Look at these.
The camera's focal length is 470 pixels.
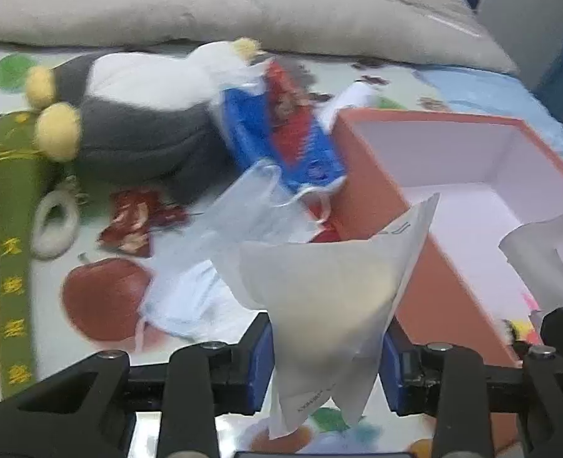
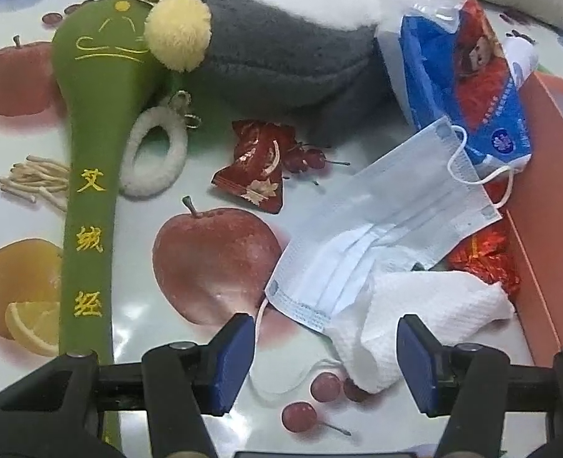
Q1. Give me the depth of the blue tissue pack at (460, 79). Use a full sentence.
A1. As far as I can tell, the blue tissue pack at (460, 79) is 31.6 cm from the camera.

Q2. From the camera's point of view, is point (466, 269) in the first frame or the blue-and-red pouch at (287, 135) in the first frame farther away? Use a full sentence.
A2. For the blue-and-red pouch at (287, 135) in the first frame versus point (466, 269) in the first frame, the deeper object is point (466, 269) in the first frame.

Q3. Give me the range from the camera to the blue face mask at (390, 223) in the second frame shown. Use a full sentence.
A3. As far as I can tell, the blue face mask at (390, 223) in the second frame shown is 32.8 cm from the camera.

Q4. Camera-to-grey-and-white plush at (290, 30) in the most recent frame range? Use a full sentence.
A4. From the lens, the grey-and-white plush at (290, 30) in the most recent frame is about 28.9 cm away.

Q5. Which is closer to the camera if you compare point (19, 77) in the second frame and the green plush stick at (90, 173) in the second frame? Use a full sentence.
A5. Comparing point (19, 77) in the second frame and the green plush stick at (90, 173) in the second frame, the smaller distance from the camera belongs to the green plush stick at (90, 173) in the second frame.

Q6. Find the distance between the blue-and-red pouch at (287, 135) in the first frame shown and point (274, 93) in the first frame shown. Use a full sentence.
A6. Between the blue-and-red pouch at (287, 135) in the first frame shown and point (274, 93) in the first frame shown, the distance is 4.2 cm.

